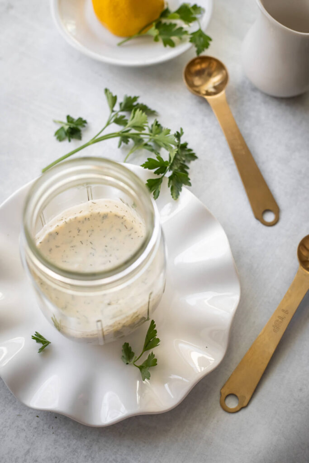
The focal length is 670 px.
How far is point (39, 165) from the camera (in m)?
0.469
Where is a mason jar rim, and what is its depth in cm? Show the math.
Position in the image: (90, 173)
Endpoints: (43, 173), (140, 265)
Size in the image = sqrt((140 - 43)^2 + (265 - 173)^2) = 134 px
True size ≈ 7.0 cm
Distance = focal length * true size / size in the image = 670 * 7.0 / 134 = 35.0 cm
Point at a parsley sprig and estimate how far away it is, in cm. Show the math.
Position in the image: (146, 141)
Endpoints: (104, 92), (189, 178)
Size in the image = sqrt((189 - 104)^2 + (178 - 92)^2) = 121 px
True size ≈ 8.1 cm
Distance = focal length * true size / size in the image = 670 * 8.1 / 121 = 44.9 cm
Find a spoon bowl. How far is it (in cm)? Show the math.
Position in the image: (206, 76)
Endpoints: (184, 69), (227, 83)
Size in the image = sqrt((227 - 184)^2 + (83 - 69)^2) = 45 px
True size ≈ 3.3 cm
Distance = focal length * true size / size in the image = 670 * 3.3 / 45 = 49.1 cm
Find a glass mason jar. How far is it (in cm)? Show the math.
Position in the image: (102, 288)
Endpoints: (77, 158), (109, 341)
Size in the image = sqrt((109 - 77)^2 + (341 - 158)^2) = 186 px
True size ≈ 10.0 cm
Distance = focal length * true size / size in the image = 670 * 10.0 / 186 = 36.0 cm
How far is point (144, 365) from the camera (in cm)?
38.8
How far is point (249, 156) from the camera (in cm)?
47.2
